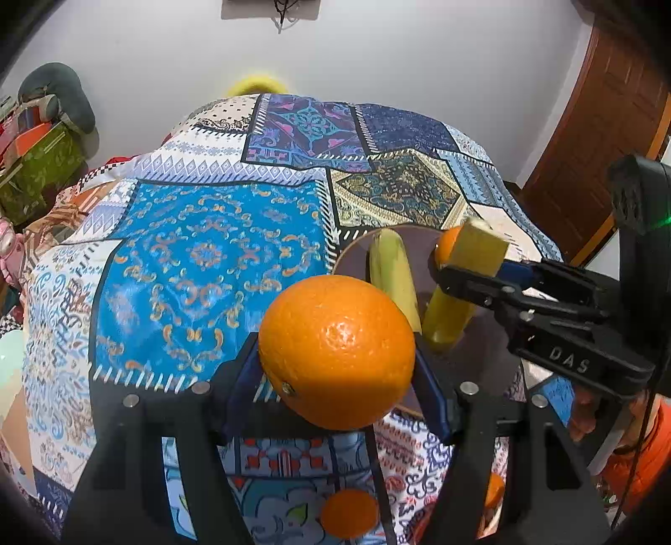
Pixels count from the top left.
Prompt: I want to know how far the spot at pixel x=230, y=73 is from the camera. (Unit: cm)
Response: roughly 81.4 cm

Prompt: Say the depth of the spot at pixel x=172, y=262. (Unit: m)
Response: roughly 0.191 m

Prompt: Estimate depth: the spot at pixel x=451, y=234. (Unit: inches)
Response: roughly 9.1 in

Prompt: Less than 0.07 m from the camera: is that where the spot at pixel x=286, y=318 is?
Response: nope

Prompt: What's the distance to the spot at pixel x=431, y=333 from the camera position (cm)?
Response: roughly 18.1 cm

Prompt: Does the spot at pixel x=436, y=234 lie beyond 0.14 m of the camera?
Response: yep

